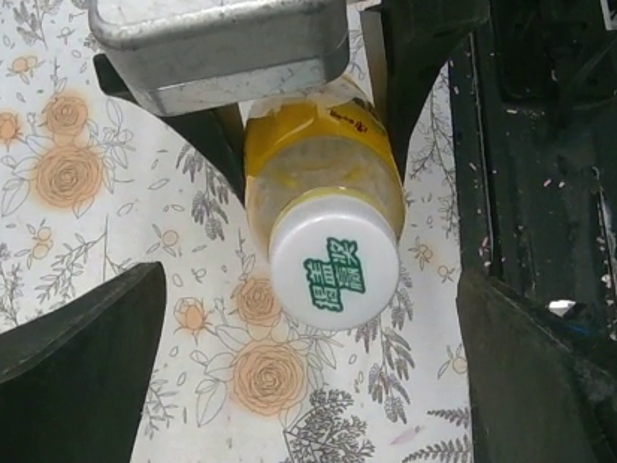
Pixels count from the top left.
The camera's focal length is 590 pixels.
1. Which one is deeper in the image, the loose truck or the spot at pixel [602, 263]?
I can't see the loose truck here.
2. distance from camera to the spot at pixel [366, 151]?
The estimated depth of the spot at pixel [366, 151] from the camera is 17.0 centimeters.
3. Camera distance of the black rail seen at [569, 220]?
The distance from the camera to the black rail seen at [569, 220] is 34.0 centimeters.
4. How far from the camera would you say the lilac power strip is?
I can't find the lilac power strip in this picture.
